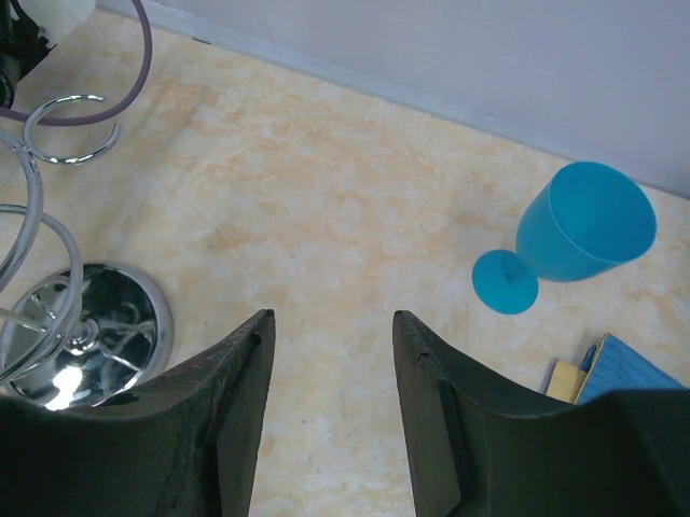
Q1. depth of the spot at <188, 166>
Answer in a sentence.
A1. I'd estimate 0.474 m.

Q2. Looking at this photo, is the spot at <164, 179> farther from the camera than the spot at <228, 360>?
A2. yep

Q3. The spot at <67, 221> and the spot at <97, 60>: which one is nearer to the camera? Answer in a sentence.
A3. The spot at <67, 221> is in front.

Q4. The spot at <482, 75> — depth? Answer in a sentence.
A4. Its depth is about 0.497 m.

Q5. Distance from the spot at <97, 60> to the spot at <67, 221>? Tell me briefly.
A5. roughly 0.224 m

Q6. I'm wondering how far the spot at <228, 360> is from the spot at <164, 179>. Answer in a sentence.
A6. The distance is about 0.421 m.

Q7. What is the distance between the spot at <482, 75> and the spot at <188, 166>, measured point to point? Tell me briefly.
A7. 0.359 m or so.

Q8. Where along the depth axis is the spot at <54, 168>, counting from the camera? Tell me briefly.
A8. Roughly 0.456 m from the viewpoint.

